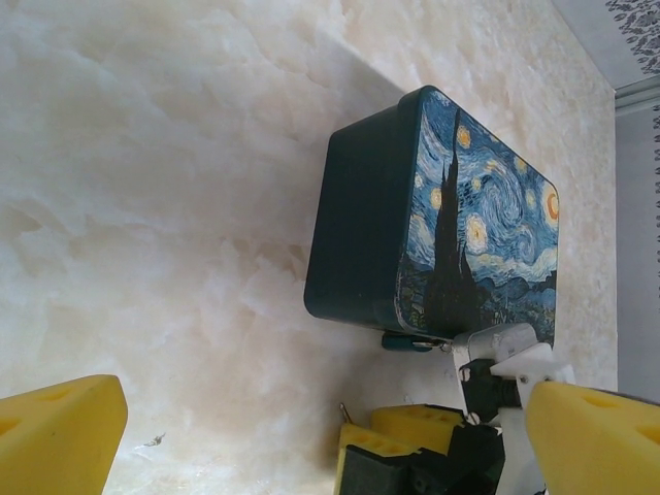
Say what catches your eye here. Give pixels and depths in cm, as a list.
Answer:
- tin (480,242): 23.1 cm

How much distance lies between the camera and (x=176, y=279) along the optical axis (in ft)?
0.64

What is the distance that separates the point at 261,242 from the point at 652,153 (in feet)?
2.56

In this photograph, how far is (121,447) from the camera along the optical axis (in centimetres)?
17.4

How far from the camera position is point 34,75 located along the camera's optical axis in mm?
164

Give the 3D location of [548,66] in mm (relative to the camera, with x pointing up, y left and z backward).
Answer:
(234, -286, -510)

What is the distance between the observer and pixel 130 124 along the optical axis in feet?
0.61

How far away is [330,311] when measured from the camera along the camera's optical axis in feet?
0.74

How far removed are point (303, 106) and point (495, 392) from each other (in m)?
0.19

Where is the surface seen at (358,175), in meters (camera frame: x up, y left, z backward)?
(0.042, -0.020, -0.229)

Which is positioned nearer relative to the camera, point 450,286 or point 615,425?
point 615,425

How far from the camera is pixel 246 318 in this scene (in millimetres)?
217

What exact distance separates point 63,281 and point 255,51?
0.522ft

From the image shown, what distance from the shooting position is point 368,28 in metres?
0.30

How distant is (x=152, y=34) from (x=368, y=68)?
154 mm

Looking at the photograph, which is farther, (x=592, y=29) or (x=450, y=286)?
(x=592, y=29)

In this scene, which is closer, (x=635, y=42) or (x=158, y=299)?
(x=158, y=299)

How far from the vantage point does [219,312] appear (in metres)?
0.21
